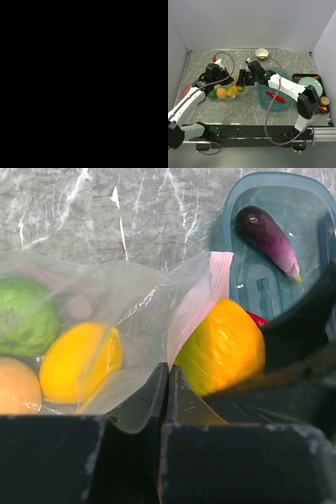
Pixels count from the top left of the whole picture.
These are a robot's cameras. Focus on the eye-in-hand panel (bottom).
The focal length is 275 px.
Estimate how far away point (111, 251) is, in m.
0.328
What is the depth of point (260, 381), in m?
0.156
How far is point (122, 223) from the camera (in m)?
0.334
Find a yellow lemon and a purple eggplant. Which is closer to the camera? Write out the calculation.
Yellow lemon: at (79, 360), depth ~ 24.3 cm
Purple eggplant: at (267, 238), depth ~ 41.2 cm
Comparison: 24.3 < 41.2
Closer: yellow lemon
